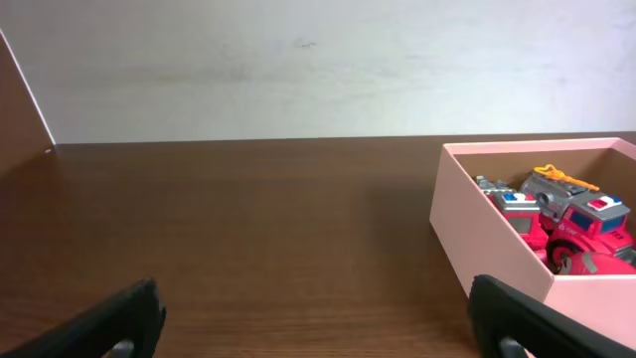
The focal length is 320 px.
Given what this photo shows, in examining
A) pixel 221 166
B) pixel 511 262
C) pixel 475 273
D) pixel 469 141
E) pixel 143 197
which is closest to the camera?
pixel 511 262

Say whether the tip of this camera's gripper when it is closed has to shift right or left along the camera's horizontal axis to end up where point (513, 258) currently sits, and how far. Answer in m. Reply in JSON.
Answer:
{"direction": "right", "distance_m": 0.138}

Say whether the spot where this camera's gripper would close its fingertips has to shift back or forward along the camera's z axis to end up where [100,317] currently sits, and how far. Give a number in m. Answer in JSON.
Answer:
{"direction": "back", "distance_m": 0.025}

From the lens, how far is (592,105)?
23.09 inches

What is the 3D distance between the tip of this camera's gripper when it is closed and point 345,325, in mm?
207

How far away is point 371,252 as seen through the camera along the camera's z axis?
35.7cm

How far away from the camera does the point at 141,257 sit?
1.186ft

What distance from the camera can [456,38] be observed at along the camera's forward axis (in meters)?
0.54

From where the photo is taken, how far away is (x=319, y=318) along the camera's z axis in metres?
0.29

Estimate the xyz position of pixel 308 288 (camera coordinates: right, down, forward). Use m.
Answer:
(-0.011, 0.106, 0.315)

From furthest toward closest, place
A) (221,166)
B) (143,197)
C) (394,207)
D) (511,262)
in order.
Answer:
(221,166)
(143,197)
(394,207)
(511,262)

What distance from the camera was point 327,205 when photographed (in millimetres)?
437

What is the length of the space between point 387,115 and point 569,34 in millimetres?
322

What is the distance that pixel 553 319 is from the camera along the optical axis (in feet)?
0.21

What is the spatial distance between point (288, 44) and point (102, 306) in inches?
21.48

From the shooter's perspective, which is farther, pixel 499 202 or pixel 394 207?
pixel 394 207

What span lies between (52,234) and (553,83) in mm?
809

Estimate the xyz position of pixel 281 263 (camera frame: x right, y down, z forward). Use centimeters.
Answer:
(-4.1, 8.9, 34.7)

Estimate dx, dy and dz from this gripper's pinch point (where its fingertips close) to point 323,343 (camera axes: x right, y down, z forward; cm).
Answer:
(0.4, 10.1, 17.0)

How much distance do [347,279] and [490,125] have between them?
1.520 feet

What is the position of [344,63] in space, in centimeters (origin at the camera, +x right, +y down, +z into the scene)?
(4.4, -20.5, 56.5)

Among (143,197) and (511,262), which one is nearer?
(511,262)

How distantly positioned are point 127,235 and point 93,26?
0.40 m

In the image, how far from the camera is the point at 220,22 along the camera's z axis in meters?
0.54

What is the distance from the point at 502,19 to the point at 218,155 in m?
0.53

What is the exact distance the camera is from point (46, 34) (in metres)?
0.56

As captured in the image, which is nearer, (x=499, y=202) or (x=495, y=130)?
(x=499, y=202)
